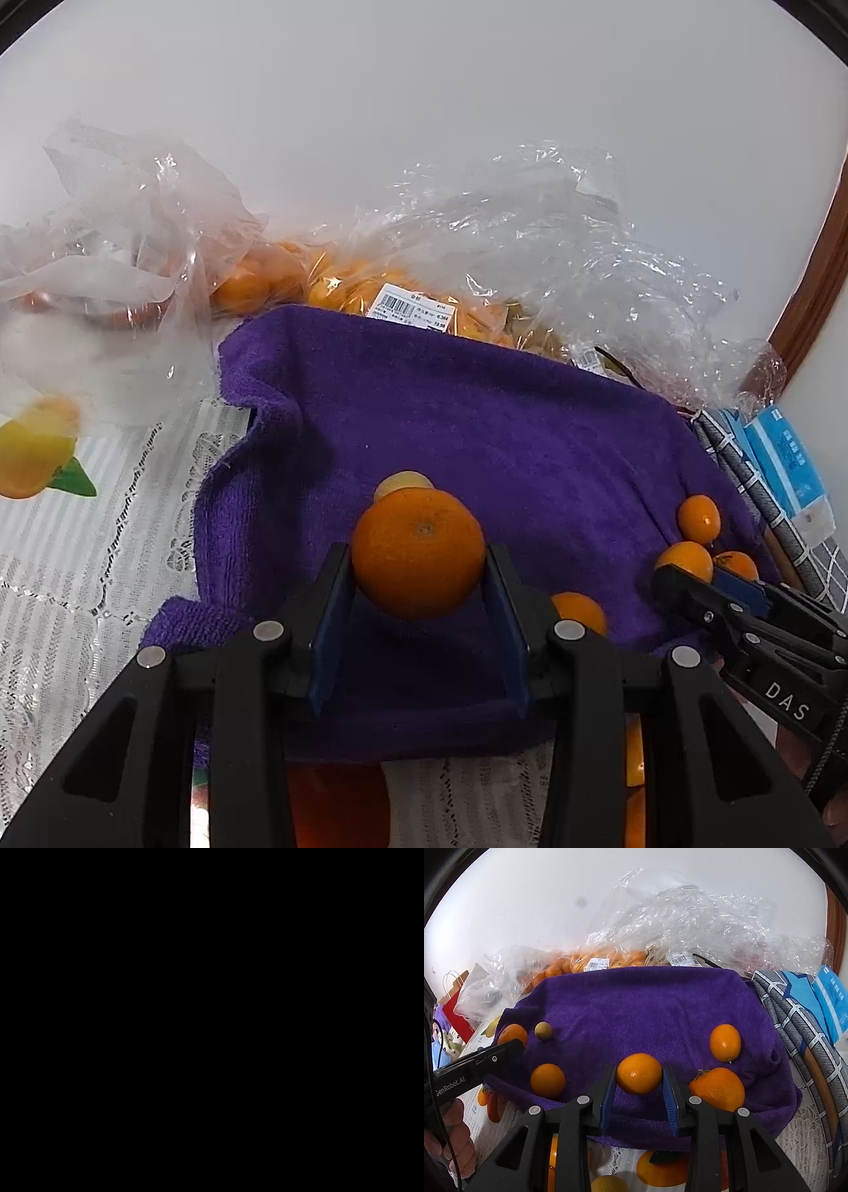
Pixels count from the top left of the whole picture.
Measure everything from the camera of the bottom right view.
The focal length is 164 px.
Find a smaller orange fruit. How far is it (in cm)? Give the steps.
Pixel: (638, 1074)
Edges: (615, 1074), (662, 1074)
Apparent span = 662 − 615 = 47 px
Real span ≈ 3.1 cm
Depth = focal length × real span ÷ apparent span = 164 × 3.1 ÷ 47 = 10.8 cm
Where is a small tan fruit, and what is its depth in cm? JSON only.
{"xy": [543, 1030], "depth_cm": 18.2}
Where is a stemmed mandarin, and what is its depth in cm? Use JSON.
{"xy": [718, 1090], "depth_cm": 8.9}
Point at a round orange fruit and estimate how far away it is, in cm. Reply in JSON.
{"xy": [548, 1080], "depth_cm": 11.9}
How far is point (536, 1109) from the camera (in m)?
0.06
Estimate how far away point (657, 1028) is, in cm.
18.4
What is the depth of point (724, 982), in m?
0.20
